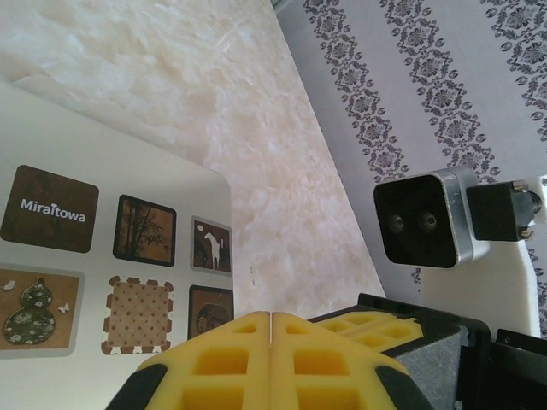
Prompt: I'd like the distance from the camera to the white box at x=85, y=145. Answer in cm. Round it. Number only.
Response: 19

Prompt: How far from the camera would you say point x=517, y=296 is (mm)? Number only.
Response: 132

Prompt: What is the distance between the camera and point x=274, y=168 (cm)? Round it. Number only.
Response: 48

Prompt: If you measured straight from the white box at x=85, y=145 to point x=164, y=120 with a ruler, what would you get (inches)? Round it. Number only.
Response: 7

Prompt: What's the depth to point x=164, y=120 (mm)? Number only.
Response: 357

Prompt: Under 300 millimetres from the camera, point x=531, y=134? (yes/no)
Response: no

